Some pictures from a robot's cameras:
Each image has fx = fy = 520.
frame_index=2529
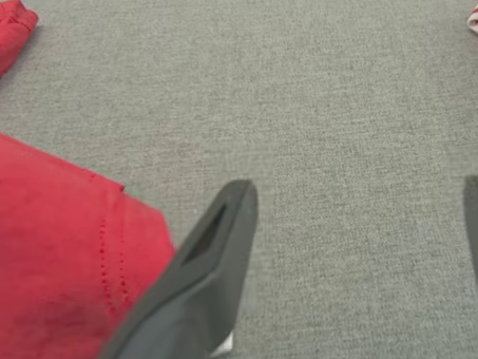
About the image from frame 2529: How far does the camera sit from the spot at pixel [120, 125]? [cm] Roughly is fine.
Approximately 26 cm.
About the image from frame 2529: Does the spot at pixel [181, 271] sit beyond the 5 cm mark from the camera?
Yep.
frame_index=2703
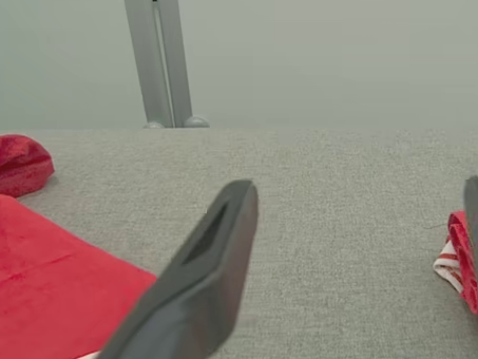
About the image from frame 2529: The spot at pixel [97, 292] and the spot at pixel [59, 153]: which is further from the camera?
The spot at pixel [59, 153].
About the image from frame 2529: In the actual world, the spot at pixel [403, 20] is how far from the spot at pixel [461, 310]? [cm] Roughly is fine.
Approximately 18 cm.
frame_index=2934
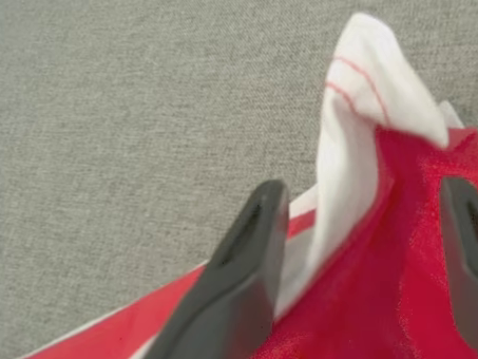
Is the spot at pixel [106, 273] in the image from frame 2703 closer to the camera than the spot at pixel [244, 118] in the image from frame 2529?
Nope.
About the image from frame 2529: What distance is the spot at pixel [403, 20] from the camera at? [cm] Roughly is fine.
Approximately 28 cm.
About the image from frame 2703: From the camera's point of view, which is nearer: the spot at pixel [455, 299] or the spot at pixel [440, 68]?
The spot at pixel [455, 299].
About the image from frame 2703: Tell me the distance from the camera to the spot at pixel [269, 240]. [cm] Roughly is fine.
Approximately 35 cm.
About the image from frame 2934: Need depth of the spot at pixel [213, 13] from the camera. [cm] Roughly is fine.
Approximately 22 cm.
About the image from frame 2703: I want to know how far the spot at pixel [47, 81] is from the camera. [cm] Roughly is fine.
Approximately 87 cm.
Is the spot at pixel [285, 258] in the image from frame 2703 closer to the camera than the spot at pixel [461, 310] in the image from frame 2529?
Nope.
